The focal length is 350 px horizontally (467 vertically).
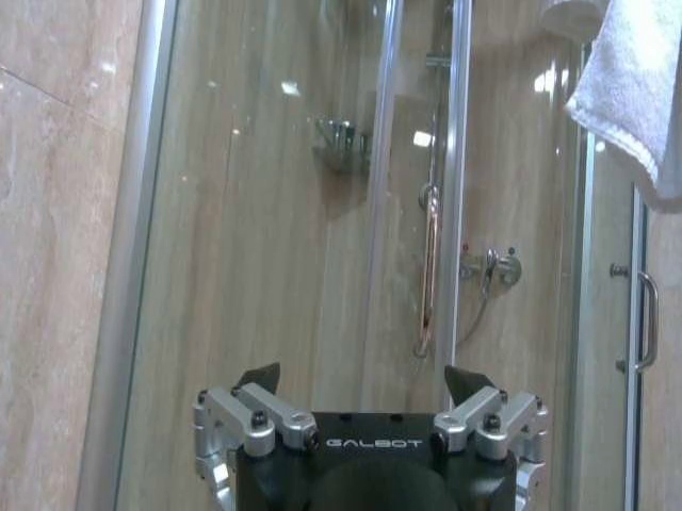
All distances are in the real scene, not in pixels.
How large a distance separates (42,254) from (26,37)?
0.599 ft

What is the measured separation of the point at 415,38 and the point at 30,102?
44.9cm

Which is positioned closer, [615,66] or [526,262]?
[615,66]

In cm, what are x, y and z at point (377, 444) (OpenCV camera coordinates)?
(1.2, 4.8, 12.2)

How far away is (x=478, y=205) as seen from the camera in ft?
3.666

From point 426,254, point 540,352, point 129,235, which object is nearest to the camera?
point 426,254

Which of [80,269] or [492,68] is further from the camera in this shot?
[492,68]

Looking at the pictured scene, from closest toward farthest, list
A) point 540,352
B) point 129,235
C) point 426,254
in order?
1. point 426,254
2. point 129,235
3. point 540,352

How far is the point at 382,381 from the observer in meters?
0.393

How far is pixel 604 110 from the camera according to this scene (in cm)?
40.4

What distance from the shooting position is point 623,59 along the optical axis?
0.398 meters

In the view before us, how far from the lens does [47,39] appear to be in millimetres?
409

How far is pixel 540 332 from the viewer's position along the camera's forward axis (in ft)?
3.376

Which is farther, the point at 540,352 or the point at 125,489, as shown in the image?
the point at 540,352

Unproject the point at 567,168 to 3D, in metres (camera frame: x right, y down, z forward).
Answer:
(0.664, -0.204, 1.024)

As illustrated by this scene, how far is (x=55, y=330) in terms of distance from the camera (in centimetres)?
43.4

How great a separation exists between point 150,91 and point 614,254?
868mm

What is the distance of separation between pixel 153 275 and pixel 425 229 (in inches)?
15.28

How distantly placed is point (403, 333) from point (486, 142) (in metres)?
0.896

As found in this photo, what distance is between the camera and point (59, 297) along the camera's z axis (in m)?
0.435

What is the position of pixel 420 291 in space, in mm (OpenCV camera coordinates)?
(88, 26, 400)

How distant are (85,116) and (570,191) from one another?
1139mm

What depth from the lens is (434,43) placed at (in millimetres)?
437
